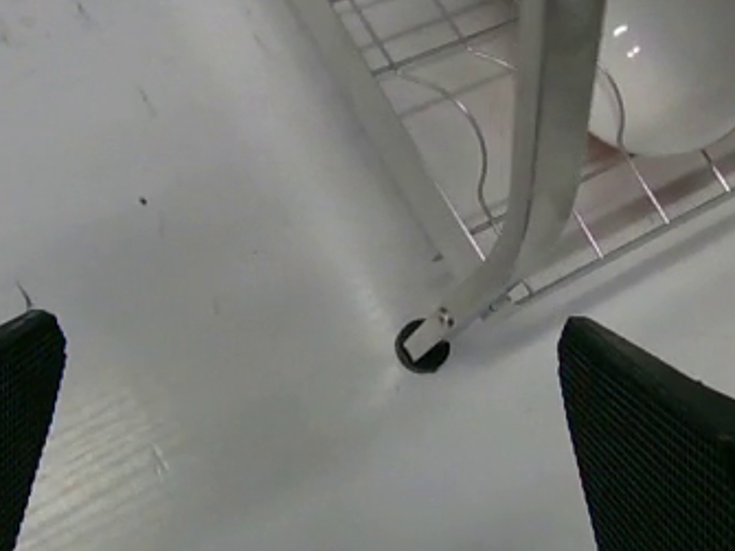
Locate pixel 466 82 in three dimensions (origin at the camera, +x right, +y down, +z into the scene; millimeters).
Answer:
(50, -99, 439)

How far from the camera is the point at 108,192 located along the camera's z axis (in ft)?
1.255

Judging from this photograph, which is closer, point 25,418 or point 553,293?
point 25,418

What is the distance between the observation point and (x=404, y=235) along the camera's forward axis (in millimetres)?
407

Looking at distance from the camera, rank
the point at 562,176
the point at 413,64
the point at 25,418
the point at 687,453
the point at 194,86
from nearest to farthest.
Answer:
the point at 687,453, the point at 25,418, the point at 562,176, the point at 194,86, the point at 413,64

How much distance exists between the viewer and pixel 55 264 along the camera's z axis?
36.8cm

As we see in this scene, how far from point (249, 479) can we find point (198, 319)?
0.234ft

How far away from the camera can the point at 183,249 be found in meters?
0.382

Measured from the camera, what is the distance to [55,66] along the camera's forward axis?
15.58 inches

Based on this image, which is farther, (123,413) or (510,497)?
(510,497)

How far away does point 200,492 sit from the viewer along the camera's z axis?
0.353 meters

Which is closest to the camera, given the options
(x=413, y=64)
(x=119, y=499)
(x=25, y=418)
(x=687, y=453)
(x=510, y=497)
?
(x=687, y=453)

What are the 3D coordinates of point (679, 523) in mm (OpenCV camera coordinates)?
(36, 29, 102)

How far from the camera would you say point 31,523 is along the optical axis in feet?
1.101

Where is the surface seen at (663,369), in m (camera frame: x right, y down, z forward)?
(0.040, 0.013, 0.118)

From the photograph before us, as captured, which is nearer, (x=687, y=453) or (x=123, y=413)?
(x=687, y=453)

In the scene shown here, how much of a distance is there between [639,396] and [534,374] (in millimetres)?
289

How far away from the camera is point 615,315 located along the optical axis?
0.417m

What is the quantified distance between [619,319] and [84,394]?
247 mm

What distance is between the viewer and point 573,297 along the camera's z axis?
1.365ft

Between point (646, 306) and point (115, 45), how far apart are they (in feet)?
0.940

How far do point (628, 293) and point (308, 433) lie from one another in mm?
172

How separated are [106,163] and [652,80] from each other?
0.807 feet
